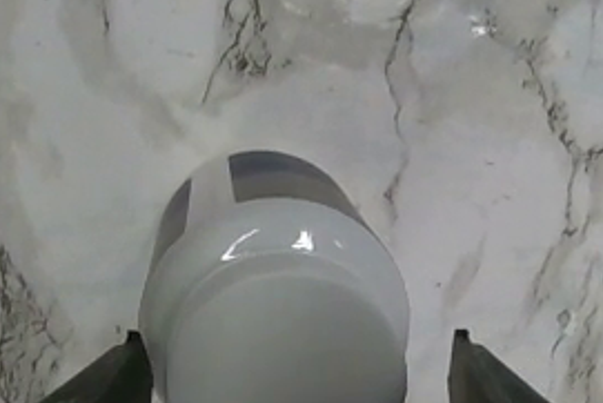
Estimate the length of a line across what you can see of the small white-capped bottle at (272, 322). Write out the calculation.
Real span ≈ 4.4 cm
Opposite edges: (141, 322), (408, 322)
Span in pixels = 408 - 141 = 267 px
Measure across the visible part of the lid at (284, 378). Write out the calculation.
Real span ≈ 3.8 cm
Opposite edges: (167, 378), (406, 378)
Span in pixels = 406 - 167 = 239 px
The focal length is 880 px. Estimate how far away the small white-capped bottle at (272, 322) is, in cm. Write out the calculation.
Depth = focal length · real span / span in pixels = 880 · 4.4 / 267 = 14.5 cm
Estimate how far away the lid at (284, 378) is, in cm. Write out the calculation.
Depth = focal length · real span / span in pixels = 880 · 3.8 / 239 = 14.0 cm
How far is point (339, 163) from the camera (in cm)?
21.9
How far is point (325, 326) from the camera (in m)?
0.14
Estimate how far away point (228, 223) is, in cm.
14.6
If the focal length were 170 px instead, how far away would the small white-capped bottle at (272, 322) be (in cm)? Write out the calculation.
Depth = focal length · real span / span in pixels = 170 · 4.4 / 267 = 2.8 cm
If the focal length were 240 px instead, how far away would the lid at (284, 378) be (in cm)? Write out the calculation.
Depth = focal length · real span / span in pixels = 240 · 3.8 / 239 = 3.8 cm
